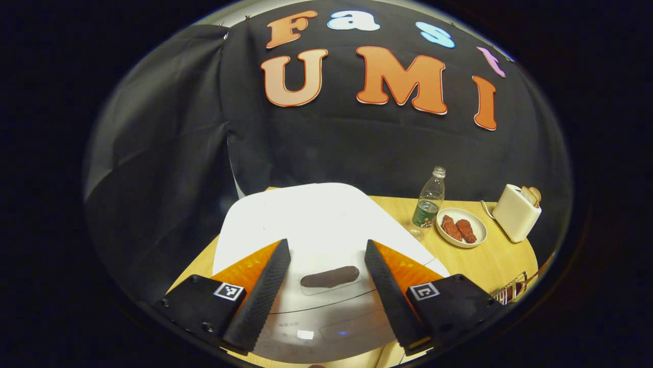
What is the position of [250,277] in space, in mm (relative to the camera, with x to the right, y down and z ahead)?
(-52, 71, 86)

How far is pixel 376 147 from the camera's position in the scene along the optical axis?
0.588m

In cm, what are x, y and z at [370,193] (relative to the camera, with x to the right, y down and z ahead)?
(19.0, 3.8, 69.1)

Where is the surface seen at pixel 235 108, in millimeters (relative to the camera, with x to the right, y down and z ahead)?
(-466, -449, 649)

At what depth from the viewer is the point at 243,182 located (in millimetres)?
883

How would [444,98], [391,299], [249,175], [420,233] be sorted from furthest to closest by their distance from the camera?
[249,175] → [444,98] → [420,233] → [391,299]

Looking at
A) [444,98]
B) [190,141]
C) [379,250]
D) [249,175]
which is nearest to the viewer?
[379,250]

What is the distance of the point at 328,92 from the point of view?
52.6 cm

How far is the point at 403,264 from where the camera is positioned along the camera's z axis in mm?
99

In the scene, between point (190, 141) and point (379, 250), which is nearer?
point (379, 250)

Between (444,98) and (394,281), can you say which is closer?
(394,281)

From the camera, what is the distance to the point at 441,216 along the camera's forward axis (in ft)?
1.430

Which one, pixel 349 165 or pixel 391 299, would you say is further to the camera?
pixel 349 165

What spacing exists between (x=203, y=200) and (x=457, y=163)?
3.787 feet

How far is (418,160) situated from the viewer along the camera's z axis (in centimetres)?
56.3

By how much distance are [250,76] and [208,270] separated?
895 mm

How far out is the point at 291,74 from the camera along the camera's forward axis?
1.692 ft

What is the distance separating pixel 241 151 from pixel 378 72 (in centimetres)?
77.6

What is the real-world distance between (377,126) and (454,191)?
47.7 centimetres

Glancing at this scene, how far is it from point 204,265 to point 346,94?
2.503ft

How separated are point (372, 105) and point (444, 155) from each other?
0.363 m

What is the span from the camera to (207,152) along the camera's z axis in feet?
2.036

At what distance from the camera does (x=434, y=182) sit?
0.991 feet
